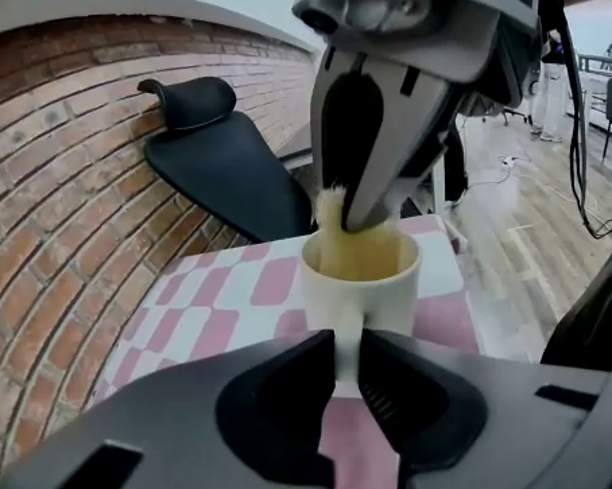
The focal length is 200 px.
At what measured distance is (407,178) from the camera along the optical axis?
90mm

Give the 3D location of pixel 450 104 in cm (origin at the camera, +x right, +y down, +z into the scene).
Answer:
(6.3, -6.4, 6.5)

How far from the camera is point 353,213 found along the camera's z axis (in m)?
0.118

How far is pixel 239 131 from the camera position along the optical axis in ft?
2.131

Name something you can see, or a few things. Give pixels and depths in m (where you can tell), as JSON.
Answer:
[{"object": "cup", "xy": [361, 279]}, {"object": "sponge", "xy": [333, 206], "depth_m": 0.126}]

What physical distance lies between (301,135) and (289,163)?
0.390 metres

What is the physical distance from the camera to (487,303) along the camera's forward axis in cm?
76.2

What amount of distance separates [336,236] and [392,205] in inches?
1.75

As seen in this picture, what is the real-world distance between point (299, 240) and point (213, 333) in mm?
194

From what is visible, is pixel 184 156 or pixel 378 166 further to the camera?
pixel 184 156

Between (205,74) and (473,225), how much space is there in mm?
1731

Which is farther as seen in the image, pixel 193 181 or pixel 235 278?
pixel 193 181

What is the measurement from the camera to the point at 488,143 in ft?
5.855

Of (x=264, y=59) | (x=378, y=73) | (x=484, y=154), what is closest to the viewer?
(x=378, y=73)

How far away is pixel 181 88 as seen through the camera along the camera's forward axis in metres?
0.429

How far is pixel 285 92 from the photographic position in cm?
121.8

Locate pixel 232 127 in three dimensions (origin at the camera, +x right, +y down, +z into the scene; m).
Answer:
(-0.259, -0.388, 0.626)

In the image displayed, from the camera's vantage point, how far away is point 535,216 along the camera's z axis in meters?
0.899
